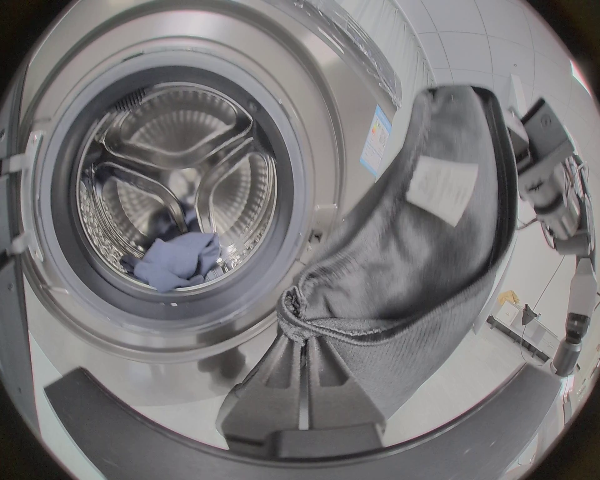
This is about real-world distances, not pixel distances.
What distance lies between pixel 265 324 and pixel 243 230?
0.34 m

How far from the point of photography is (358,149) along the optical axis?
0.728 ft

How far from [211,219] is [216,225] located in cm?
3.6

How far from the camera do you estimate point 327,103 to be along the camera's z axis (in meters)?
0.17

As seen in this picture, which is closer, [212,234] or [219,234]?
[212,234]

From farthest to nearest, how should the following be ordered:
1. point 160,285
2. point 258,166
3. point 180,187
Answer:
point 258,166 > point 180,187 > point 160,285

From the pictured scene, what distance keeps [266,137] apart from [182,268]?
0.857 feet

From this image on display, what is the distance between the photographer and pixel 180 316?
191mm

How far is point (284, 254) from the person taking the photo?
8.95 inches

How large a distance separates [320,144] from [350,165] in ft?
0.20

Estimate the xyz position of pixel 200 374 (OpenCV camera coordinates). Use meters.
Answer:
(-0.200, 0.271, 0.234)

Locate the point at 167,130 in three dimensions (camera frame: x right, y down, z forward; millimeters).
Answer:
(-306, -253, 262)

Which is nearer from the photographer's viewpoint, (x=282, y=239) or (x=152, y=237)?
(x=282, y=239)

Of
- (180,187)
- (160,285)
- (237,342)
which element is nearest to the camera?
(160,285)

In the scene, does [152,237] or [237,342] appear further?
[152,237]

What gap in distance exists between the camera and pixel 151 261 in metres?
0.22

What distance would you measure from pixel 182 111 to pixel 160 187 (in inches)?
7.45

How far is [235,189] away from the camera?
1.465 ft

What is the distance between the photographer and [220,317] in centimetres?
20.9

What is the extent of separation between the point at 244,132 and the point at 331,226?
35.2 cm

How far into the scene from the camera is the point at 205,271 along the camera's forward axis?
0.35m

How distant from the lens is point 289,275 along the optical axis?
0.860ft

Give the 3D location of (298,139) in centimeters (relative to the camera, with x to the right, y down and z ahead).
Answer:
(-0.1, -11.9, 17.3)
